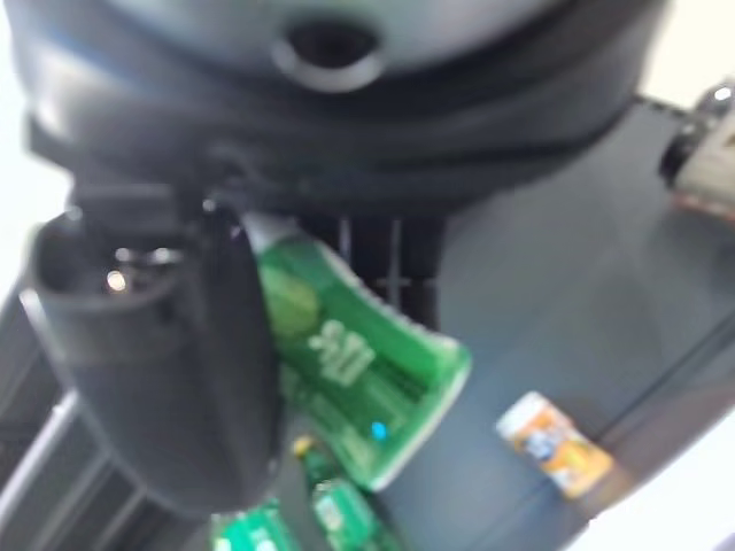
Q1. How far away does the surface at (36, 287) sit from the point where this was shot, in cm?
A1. ~4.6 cm.

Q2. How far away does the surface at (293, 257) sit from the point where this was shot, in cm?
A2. ~8.8 cm.

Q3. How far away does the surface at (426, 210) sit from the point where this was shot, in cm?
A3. ~6.8 cm.

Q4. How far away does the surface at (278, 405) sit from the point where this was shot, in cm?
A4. ~7.6 cm.

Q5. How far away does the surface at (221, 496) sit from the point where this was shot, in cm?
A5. ~6.8 cm.

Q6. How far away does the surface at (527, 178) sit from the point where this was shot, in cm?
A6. ~6.0 cm.

